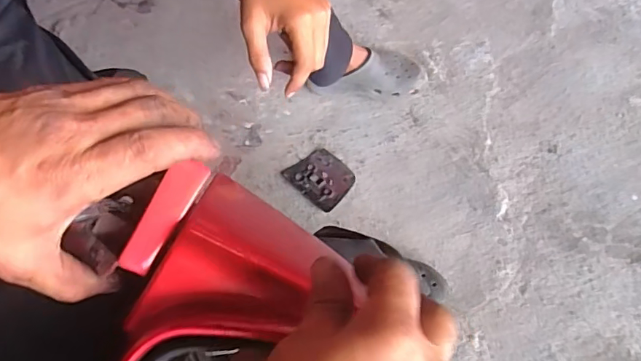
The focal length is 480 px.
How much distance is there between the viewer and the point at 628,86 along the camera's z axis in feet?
3.352

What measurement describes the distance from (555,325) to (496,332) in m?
0.104

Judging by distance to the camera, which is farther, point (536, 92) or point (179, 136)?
point (536, 92)

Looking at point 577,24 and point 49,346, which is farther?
point 577,24

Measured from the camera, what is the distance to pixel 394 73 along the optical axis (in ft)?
3.309

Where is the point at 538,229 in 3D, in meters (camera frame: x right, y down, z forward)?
(0.410, 0.092, 0.904)

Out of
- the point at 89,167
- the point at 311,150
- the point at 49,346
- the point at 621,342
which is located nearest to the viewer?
the point at 89,167

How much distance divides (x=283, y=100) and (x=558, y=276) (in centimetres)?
64.6

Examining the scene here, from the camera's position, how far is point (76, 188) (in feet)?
0.772

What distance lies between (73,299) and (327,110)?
827mm

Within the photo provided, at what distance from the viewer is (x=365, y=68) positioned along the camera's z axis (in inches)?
38.94

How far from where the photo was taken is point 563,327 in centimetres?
82.6

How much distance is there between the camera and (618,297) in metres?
0.839

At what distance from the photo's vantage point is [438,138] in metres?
1.005

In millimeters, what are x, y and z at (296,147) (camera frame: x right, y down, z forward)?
(-51, -70, 1012)

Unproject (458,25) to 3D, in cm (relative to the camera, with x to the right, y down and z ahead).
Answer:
(32.3, -36.2, 112.6)

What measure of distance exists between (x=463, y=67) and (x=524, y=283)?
487mm

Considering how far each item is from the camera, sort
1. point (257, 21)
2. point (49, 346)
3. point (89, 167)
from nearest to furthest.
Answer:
point (89, 167) → point (49, 346) → point (257, 21)

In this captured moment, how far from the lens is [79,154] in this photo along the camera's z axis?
9.29 inches

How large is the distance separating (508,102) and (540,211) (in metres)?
0.255

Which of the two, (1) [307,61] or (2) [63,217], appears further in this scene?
(1) [307,61]

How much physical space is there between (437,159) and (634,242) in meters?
0.382

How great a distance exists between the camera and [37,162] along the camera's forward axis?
23.0 centimetres
